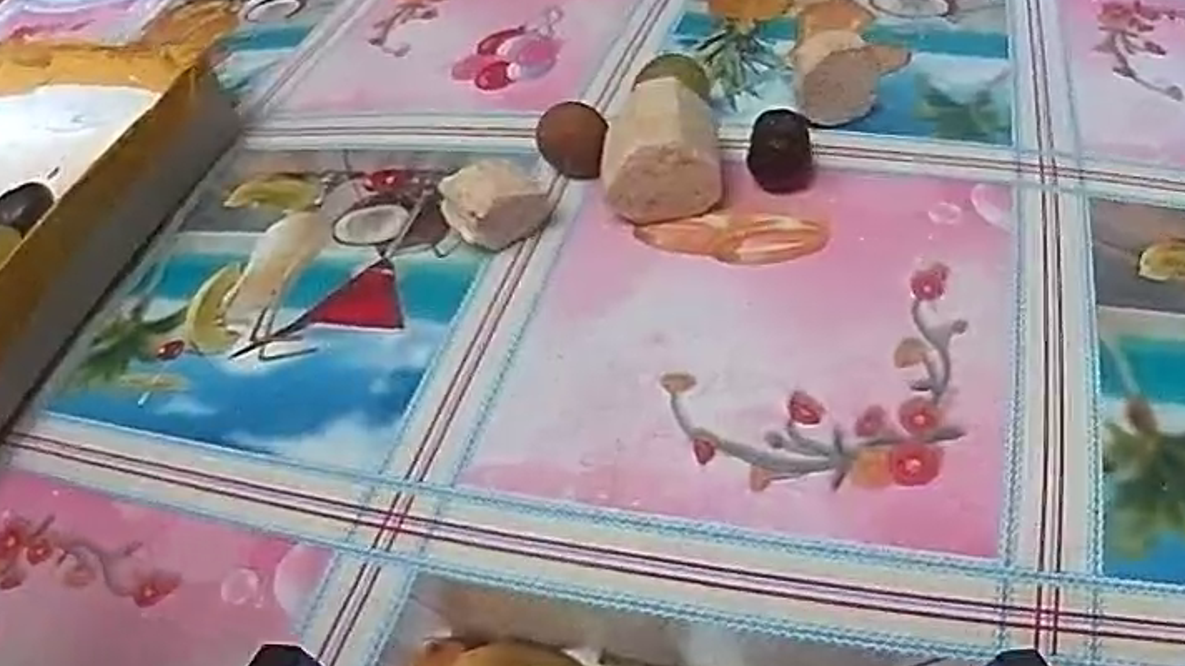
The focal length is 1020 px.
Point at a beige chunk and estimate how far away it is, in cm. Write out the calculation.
Position in the image: (661, 159)
Opposite edges: (649, 78), (667, 221)
Span in pixels = sqrt((667 - 649)**2 + (221 - 78)**2) = 144 px
True span ~ 4.1 cm
Depth = focal length * true span / span in pixels = 1020 * 4.1 / 144 = 29.0 cm
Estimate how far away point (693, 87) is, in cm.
30.3
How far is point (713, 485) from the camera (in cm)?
22.5
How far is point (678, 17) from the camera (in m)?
0.372
